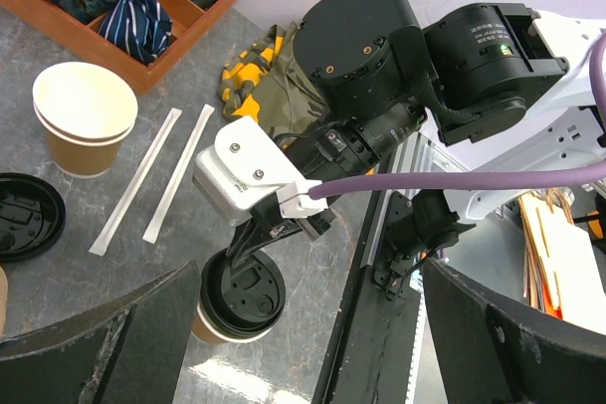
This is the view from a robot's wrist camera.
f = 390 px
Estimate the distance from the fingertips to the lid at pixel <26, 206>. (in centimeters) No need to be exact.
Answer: 38
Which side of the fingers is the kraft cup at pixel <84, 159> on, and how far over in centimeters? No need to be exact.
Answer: left 24
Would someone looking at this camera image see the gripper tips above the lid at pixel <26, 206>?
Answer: no
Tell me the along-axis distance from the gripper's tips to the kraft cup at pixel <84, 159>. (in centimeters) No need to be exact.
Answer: 22
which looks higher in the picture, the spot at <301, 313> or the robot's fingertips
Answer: the robot's fingertips
